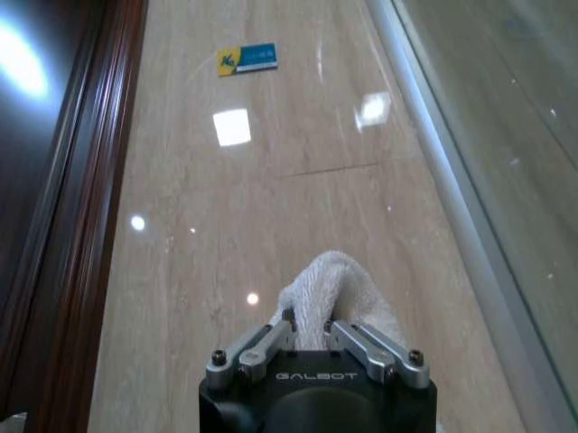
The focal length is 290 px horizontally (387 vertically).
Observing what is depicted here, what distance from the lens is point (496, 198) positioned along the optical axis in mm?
414

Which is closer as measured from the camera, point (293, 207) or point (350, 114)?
point (293, 207)

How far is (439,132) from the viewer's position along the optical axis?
0.481 metres

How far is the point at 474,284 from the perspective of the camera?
0.400 metres

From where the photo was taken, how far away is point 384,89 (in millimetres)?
576

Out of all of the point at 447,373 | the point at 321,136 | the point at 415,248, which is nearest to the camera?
the point at 447,373

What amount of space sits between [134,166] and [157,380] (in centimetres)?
27.8

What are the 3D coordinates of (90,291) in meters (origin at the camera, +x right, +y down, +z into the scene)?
(-0.263, 0.071, 0.385)

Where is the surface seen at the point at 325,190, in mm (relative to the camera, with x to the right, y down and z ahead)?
(55, -35, 476)

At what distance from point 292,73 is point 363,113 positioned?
159 mm

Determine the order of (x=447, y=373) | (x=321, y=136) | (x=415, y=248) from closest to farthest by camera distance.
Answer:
(x=447, y=373)
(x=415, y=248)
(x=321, y=136)

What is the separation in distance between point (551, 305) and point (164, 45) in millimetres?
747

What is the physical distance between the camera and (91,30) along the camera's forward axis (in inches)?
32.95

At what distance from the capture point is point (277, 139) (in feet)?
1.720

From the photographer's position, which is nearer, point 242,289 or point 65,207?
point 242,289

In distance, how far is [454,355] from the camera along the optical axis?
0.367 m

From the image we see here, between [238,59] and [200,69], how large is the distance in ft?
0.260

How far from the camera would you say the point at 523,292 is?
1.182 ft

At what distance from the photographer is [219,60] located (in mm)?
616

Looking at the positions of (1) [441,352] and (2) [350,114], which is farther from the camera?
(2) [350,114]

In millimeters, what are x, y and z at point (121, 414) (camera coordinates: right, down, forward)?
(-200, 172, 344)

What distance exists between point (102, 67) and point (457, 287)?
34.93 inches

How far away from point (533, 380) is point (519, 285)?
83 millimetres
